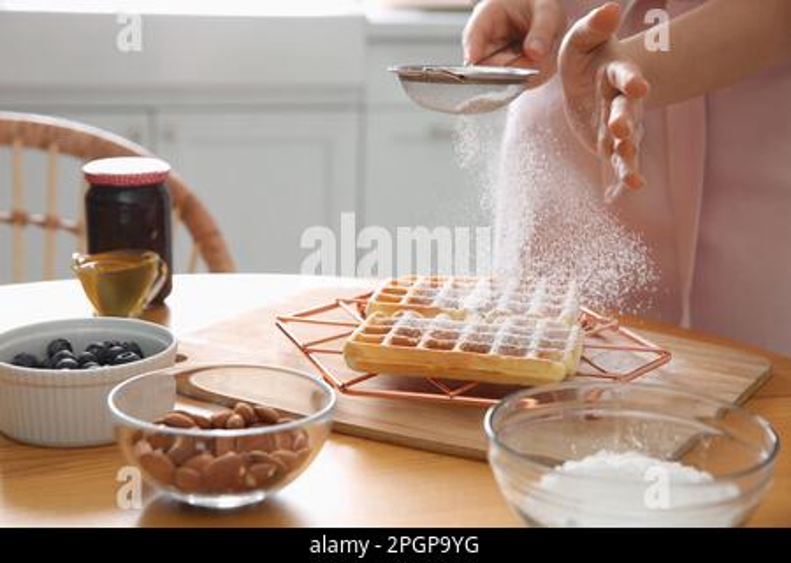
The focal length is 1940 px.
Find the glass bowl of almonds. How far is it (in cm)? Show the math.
Position in the image: (222, 430)
Endpoints: (116, 433), (331, 424)
Size in the image = √((331 − 116)² + (433 − 424)²) = 215 px
Physical size ≈ 13.0 cm
Distance = focal length × physical size / size in the image = 1940 × 13.0 / 215 = 117.3 cm
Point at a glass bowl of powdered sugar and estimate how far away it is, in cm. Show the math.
Position in the image: (630, 456)
Endpoints: (489, 446), (774, 463)
Size in the image = √((774 − 489)² + (463 − 446)²) = 286 px
Physical size ≈ 17.5 cm
Distance = focal length × physical size / size in the image = 1940 × 17.5 / 286 = 118.7 cm
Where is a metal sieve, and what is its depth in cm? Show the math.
Position in the image: (463, 87)
Endpoints: (401, 85), (526, 87)
Size in the image = √((526 − 401)² + (87 − 85)²) = 125 px
Physical size ≈ 9.8 cm
Distance = focal length × physical size / size in the image = 1940 × 9.8 / 125 = 152.1 cm
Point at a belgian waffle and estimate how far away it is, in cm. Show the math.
Position in the image: (466, 347)
Endpoints: (345, 343), (580, 350)
Size in the image = √((580 − 345)² + (350 − 343)²) = 235 px
Physical size ≈ 16.4 cm
Distance = focal length × physical size / size in the image = 1940 × 16.4 / 235 = 135.4 cm
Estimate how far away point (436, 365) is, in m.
1.339
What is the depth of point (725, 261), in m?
1.709
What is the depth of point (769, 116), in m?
1.658
